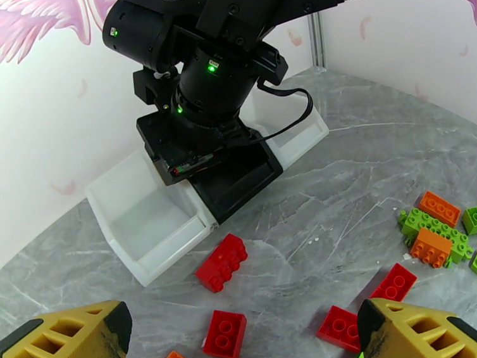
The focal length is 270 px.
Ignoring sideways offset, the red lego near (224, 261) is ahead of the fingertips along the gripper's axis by 0.156 m.
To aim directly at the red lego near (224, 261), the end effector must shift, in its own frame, down.
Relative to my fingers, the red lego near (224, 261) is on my left.
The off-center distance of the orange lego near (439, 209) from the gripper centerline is 0.271 m right.
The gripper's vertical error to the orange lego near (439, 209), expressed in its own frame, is 0.076 m down.
